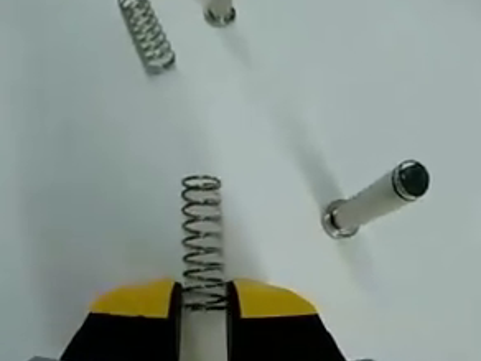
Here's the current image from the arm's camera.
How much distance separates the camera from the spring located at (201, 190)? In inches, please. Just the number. 5.5
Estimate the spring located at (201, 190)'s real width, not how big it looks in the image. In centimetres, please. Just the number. 1.6
